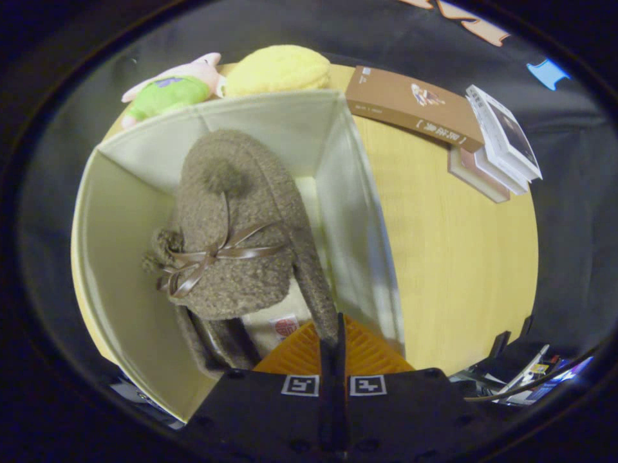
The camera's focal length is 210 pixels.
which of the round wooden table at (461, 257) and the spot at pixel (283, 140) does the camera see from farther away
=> The round wooden table at (461, 257).
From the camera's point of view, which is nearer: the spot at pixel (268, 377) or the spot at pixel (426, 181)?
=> The spot at pixel (268, 377).
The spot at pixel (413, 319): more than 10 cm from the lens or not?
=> Yes.
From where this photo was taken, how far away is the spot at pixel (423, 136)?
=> Roughly 32.4 cm.
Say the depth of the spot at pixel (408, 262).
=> Roughly 27.9 cm.
